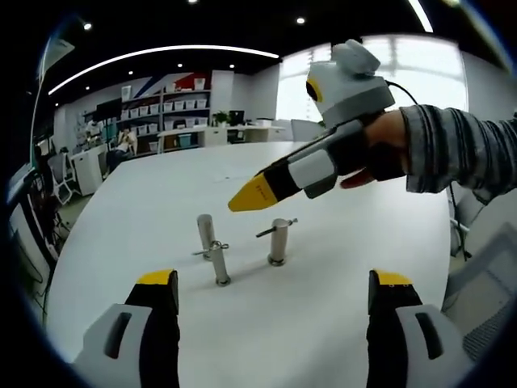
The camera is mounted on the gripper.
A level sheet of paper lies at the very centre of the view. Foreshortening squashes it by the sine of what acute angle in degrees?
25
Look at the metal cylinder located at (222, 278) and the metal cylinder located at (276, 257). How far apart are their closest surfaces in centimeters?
6.0
